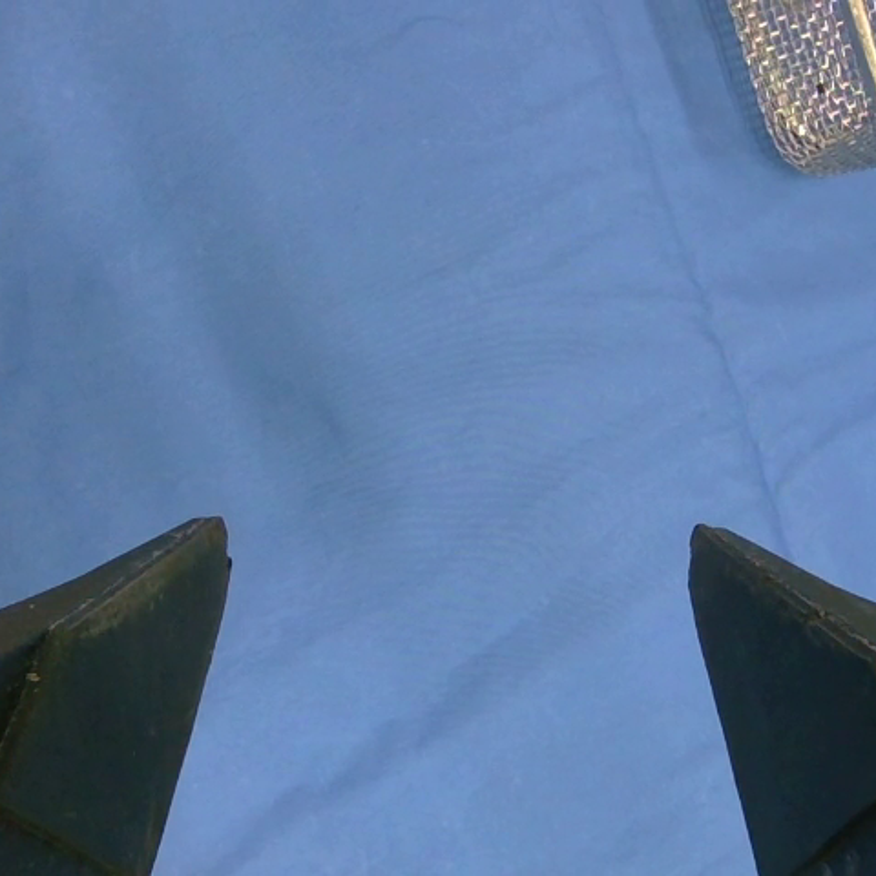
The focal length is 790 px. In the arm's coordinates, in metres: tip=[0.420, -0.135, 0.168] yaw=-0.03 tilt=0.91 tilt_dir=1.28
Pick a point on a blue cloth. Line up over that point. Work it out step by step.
Blue cloth: at (375, 278)
Where the gripper would land: (332, 489)
Offset right in the picture ≈ 0.015 m
Offset up in the picture ≈ 0.077 m
Picture right, in the arm's axes = (cos(yaw), sin(yaw)) = (cos(-0.03), sin(-0.03)) = (1.000, -0.030)
Picture up, in the arm's axes = (-sin(yaw), cos(yaw)) = (0.030, 1.000)
Move = offset right × picture right + offset up × picture up = 0.015 × (1.000, -0.030) + 0.077 × (0.030, 1.000) = (0.017, 0.077) m
Target = tip + move = (0.420, -0.135) + (0.017, 0.077) = (0.437, -0.058) m
Length of the move = √(0.017² + 0.077²) = 0.079 m
Lined up to begin with (within 0.02 m)? 0.079 ≥ 0.02, so no
